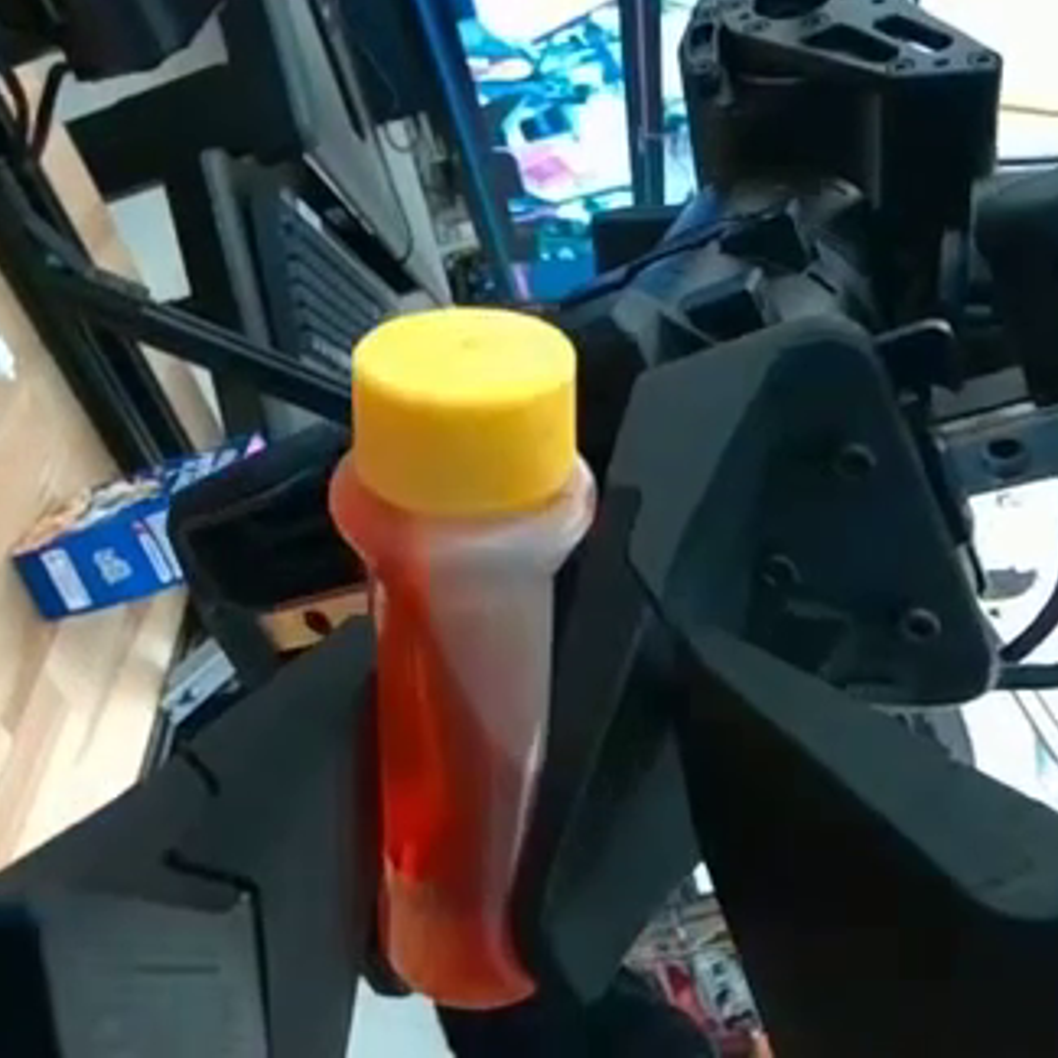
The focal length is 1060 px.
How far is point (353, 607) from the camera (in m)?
0.198
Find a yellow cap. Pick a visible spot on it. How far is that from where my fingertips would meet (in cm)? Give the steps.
Where the fingertips would meet: pixel (536, 667), depth ~ 11.0 cm
Yellow cap: pixel (463, 372), depth ~ 8.3 cm
Ahead = object depth - fingertip depth = 8.3 - 11.0 = -2.7 cm
Right of the fingertips ~ -0.8 cm
Down from the fingertips ~ -2.8 cm
Straight-line distance = sqrt(ahead**2 + right**2 + down**2) = sqrt((-2.7)**2 + (-0.8)**2 + (-2.8)**2) = 4.0 cm
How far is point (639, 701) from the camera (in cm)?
10.5
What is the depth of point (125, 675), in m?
0.602
